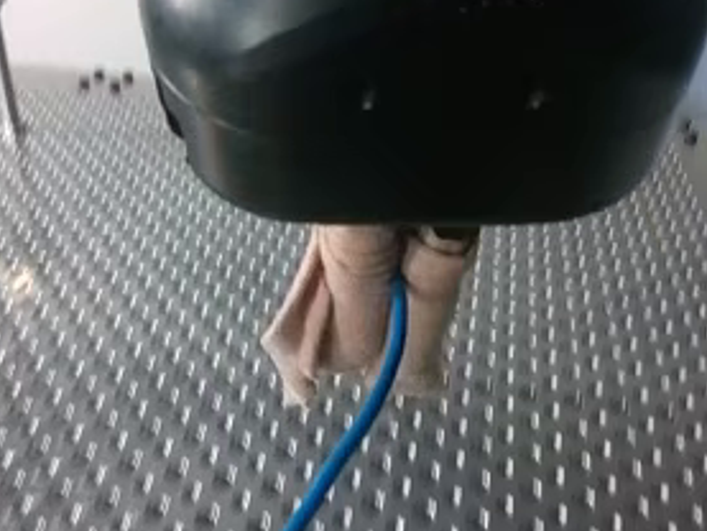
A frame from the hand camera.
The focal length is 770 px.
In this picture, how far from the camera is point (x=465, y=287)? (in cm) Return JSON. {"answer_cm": 44.6}
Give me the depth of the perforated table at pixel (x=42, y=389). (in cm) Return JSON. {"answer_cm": 35.5}
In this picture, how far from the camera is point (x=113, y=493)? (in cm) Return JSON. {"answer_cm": 30.2}
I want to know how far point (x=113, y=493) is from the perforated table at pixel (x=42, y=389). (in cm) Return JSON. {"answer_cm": 8.0}
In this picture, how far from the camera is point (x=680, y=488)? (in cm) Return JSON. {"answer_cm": 31.8}
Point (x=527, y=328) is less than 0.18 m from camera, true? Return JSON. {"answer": false}
